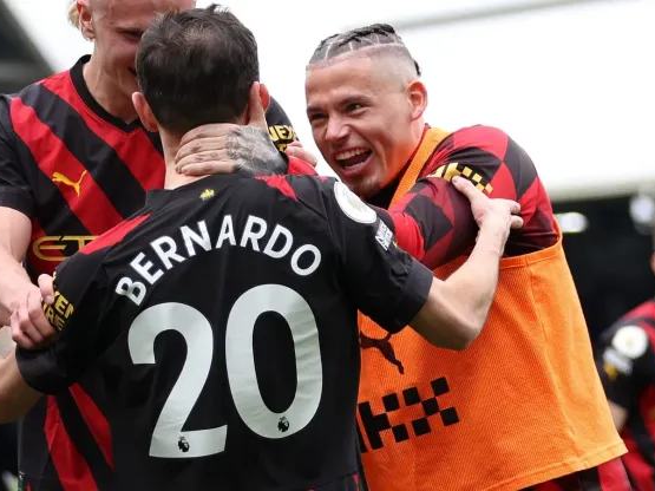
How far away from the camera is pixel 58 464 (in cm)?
725

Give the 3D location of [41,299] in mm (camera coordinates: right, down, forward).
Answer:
(-632, 119, 5809)

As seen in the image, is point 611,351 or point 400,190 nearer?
point 400,190

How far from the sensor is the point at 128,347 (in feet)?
18.7

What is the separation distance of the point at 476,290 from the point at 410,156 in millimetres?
1492

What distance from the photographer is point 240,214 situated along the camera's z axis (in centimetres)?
559

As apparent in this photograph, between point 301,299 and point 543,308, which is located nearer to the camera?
point 301,299

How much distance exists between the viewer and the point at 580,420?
7.15m

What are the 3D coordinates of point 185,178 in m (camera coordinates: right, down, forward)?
(-0.31, -0.15, 5.75)

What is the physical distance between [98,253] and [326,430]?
0.65 meters

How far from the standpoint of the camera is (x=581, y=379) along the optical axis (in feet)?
23.9

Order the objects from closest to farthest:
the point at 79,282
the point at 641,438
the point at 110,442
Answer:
the point at 79,282 → the point at 110,442 → the point at 641,438

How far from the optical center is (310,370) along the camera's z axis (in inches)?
227

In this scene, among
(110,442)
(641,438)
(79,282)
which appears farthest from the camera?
(641,438)

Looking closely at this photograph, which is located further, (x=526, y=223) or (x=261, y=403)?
(x=526, y=223)

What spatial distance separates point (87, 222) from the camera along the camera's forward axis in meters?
7.23

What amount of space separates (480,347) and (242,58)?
1624 mm

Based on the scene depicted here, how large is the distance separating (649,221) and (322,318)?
932 inches

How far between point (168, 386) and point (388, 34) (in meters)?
2.29

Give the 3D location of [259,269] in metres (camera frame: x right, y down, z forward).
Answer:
(-0.15, 0.05, 5.62)

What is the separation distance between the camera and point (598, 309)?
144ft

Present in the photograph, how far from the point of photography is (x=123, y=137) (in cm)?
730

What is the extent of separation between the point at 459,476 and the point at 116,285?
70.9 inches
